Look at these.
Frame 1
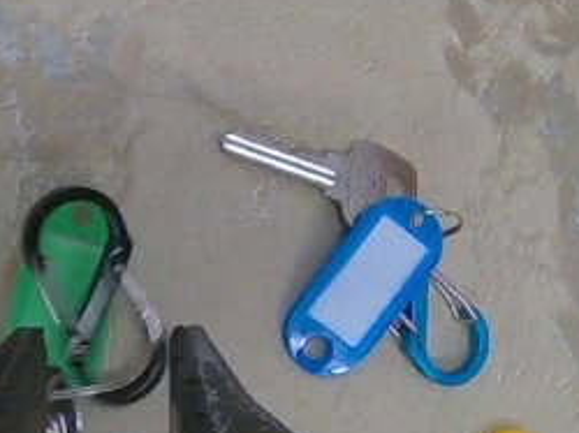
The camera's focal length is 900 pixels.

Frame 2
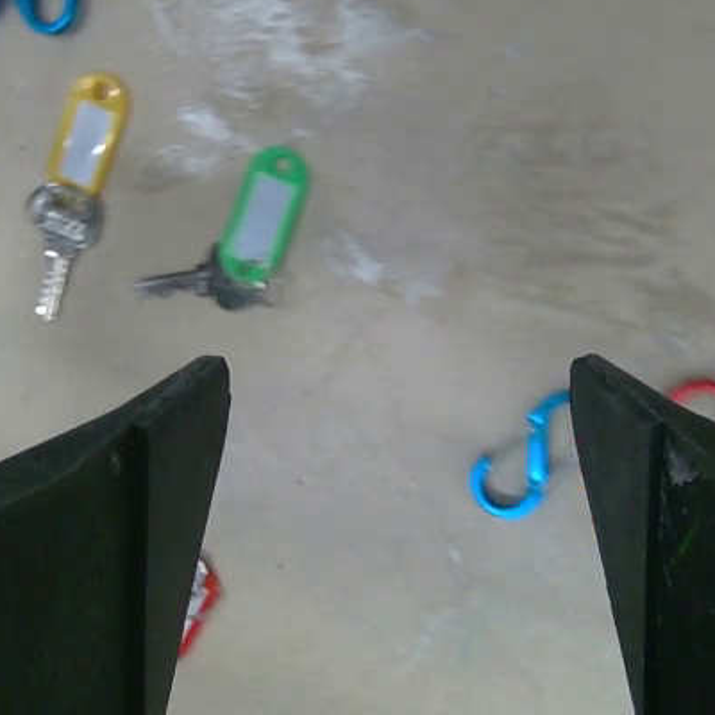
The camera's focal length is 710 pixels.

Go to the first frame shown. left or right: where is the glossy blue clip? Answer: right
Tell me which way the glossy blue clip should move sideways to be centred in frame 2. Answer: left
